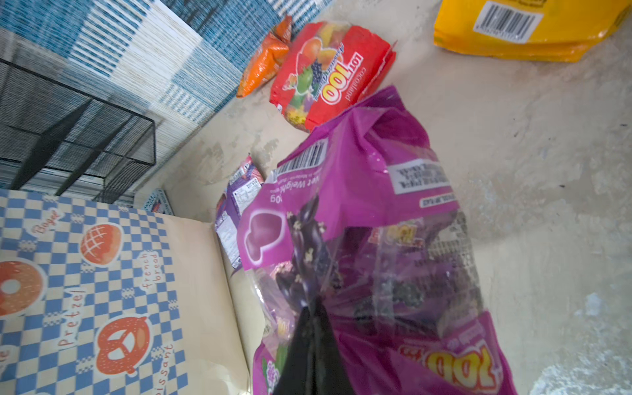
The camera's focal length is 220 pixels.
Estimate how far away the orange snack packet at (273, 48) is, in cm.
41.8
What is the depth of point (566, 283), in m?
0.178
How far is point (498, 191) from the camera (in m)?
0.214
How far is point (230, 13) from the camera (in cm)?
42.5
